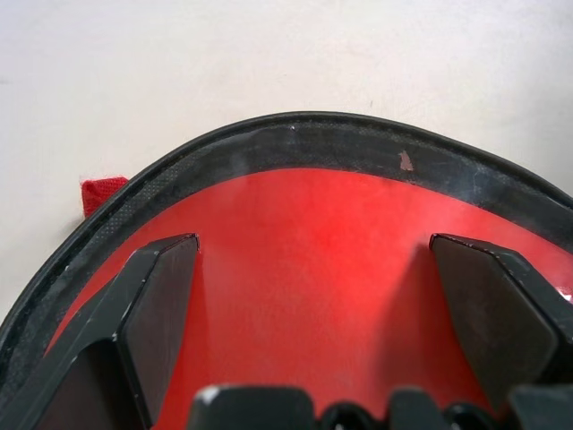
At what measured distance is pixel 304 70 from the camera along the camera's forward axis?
0.181 m

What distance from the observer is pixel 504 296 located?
70mm

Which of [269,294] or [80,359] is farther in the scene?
[269,294]

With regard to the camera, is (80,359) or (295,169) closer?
(80,359)

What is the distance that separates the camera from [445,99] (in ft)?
0.542

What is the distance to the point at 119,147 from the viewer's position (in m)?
0.150

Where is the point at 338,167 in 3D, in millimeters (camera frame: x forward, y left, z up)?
(123, -18, 17)

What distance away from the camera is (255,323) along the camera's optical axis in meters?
0.095

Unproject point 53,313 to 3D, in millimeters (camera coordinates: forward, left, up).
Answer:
(94, 63, -26)

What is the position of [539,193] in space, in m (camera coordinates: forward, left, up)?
(0.115, -0.083, 0.008)

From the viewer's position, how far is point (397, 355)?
92 millimetres

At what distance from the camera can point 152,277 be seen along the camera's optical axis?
69 mm

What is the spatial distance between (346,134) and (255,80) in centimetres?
7.4

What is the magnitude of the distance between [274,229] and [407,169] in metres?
0.053

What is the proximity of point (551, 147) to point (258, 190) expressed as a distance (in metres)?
0.126

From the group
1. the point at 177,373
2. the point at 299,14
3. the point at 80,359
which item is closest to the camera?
the point at 80,359

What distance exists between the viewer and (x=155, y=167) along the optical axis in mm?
117

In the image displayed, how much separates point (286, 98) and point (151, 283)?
4.91 inches

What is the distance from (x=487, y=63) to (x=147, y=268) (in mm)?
192

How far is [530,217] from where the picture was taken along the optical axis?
112 millimetres

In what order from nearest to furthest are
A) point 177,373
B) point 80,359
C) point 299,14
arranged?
point 80,359 → point 177,373 → point 299,14

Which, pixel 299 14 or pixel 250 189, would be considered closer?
pixel 250 189

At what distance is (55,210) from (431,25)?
21.3 cm
